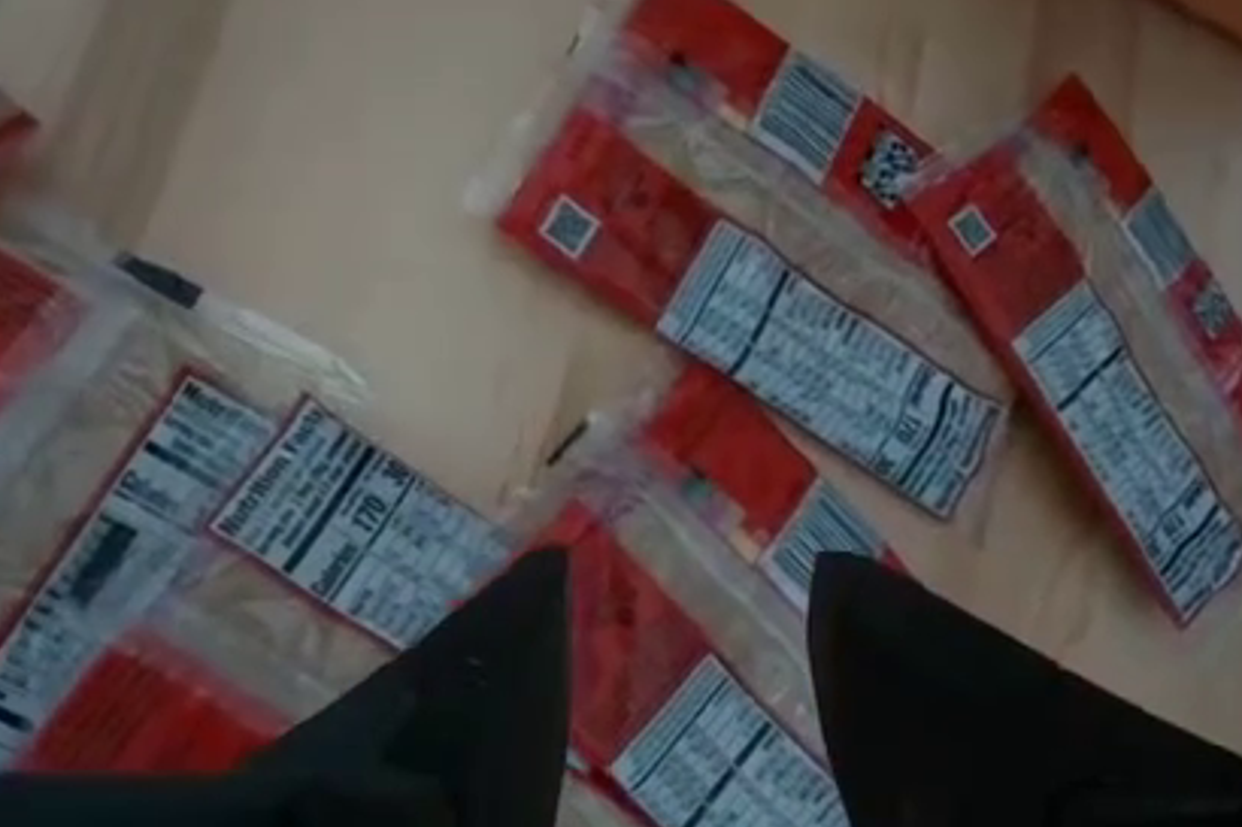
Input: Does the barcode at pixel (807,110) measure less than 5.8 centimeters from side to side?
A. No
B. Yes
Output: B
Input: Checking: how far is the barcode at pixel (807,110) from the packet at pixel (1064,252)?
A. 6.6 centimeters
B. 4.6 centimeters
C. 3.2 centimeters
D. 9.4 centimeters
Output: D
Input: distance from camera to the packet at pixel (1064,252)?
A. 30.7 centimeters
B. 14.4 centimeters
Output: A
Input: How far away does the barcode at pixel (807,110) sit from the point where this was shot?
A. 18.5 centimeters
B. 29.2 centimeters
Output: B
